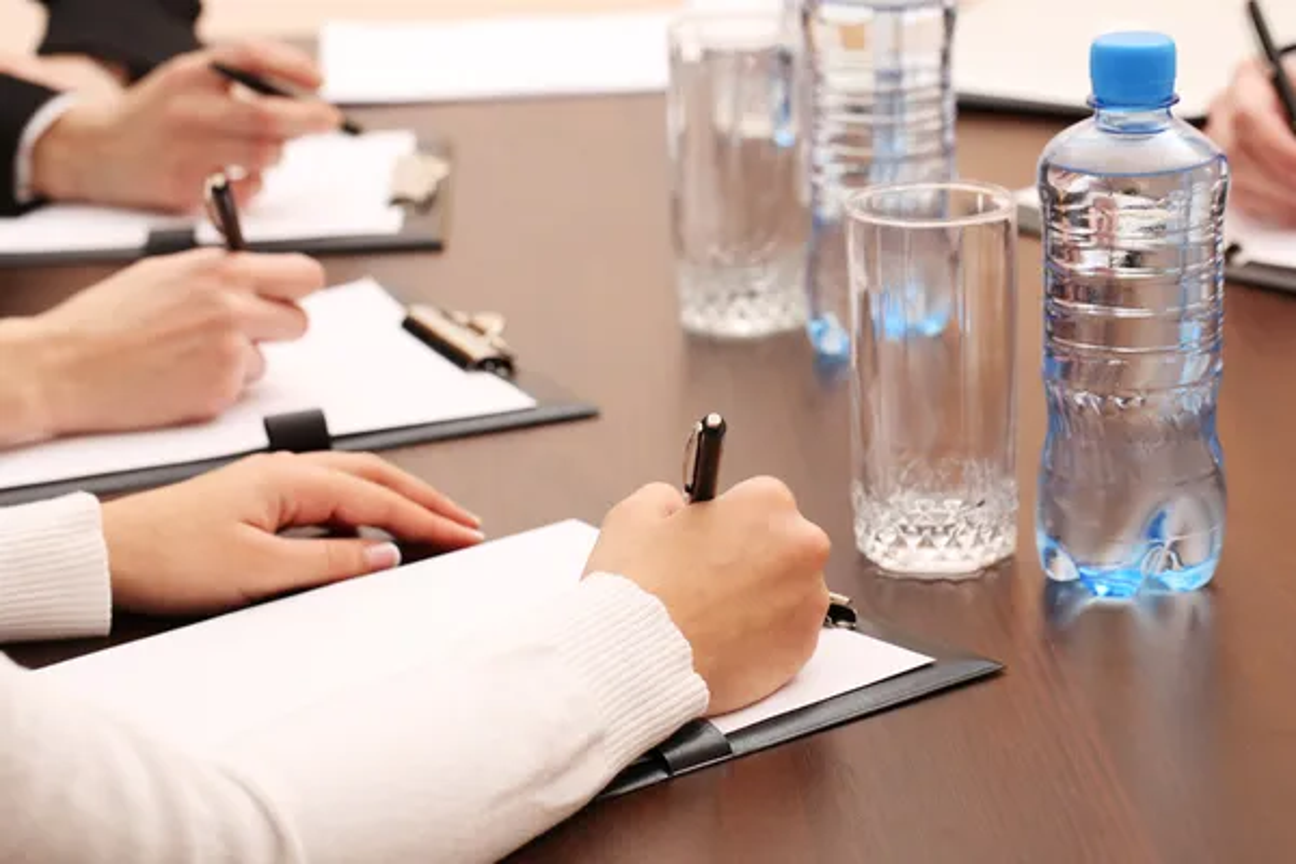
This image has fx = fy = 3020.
The true width of the plastic water bottle @ x=1132, y=335 is 6 cm.
The true width of the glass with water @ x=934, y=374 is 6 cm.
A ruler laid along the glass with water @ x=934, y=374 would read about 15 cm.
Physically, the plastic water bottle @ x=1132, y=335 is about 21 cm in length.
Looking through the camera, the plastic water bottle @ x=1132, y=335 is about 113 cm away.
